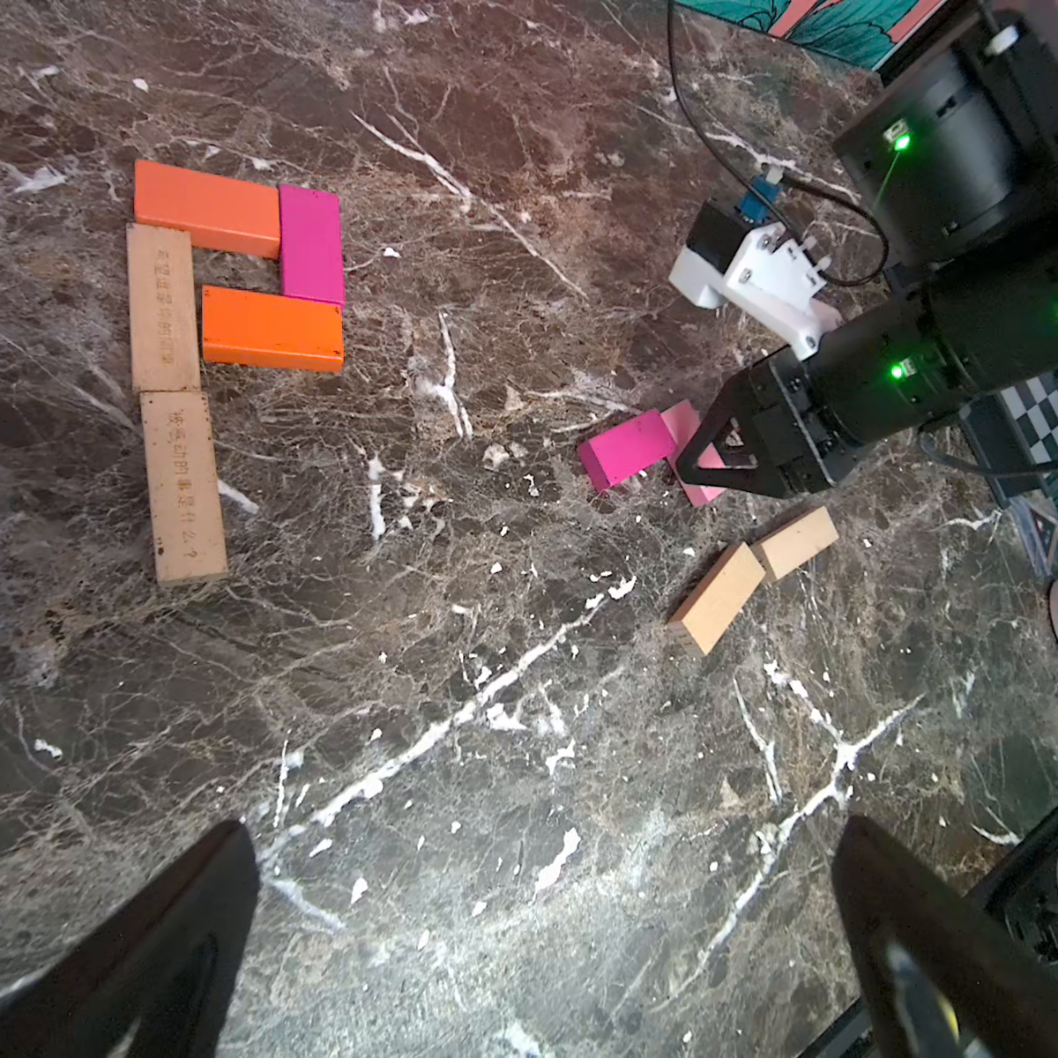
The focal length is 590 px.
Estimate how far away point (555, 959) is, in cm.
27.4
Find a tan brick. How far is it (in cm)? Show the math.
Pixel: (161, 306)
Edges: (157, 228), (167, 391)
Apparent size = √((167 − 157)² + (391 − 228)²) = 163 px
True size ≈ 7.3 cm
Depth = focal length × true size / apparent size = 590 × 7.3 / 163 = 26.4 cm
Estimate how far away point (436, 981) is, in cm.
25.0
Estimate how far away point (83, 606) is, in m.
0.229
